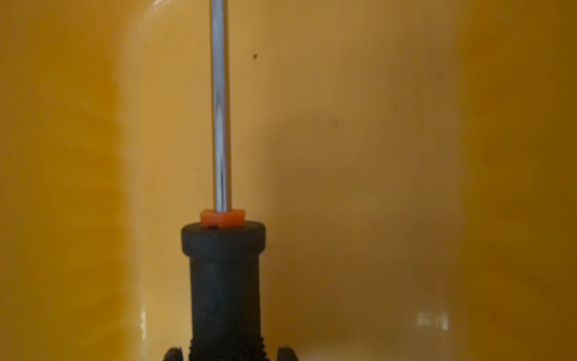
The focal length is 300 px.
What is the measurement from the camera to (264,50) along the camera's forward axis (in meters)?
0.12

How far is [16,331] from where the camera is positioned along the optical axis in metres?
0.08

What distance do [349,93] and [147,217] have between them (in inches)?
3.95

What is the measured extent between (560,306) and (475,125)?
2.02 inches

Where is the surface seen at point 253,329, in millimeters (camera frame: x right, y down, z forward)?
(-10, 38, 80)

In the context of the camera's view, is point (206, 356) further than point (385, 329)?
No

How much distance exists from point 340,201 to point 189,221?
2.54 inches

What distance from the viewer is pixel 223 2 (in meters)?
0.09

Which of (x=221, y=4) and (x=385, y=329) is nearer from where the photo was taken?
(x=221, y=4)

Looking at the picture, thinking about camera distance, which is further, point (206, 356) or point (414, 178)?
point (414, 178)

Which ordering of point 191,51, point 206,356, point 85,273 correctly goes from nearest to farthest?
point 206,356 → point 85,273 → point 191,51

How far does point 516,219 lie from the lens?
3.77 inches

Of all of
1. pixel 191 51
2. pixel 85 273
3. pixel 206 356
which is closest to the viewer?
pixel 206 356

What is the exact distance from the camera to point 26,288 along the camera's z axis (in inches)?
3.39

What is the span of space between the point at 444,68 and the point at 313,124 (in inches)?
1.78

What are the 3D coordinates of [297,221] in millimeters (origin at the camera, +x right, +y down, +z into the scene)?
(2, 15, 123)

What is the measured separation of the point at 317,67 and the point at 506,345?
10.4 cm

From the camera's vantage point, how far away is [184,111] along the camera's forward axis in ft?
0.42

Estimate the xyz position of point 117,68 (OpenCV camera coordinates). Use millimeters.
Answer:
(-79, -49, 128)

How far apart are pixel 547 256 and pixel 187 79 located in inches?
5.10

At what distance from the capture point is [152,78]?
13.1 cm

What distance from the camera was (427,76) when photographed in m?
0.12

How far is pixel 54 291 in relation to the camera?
95 millimetres
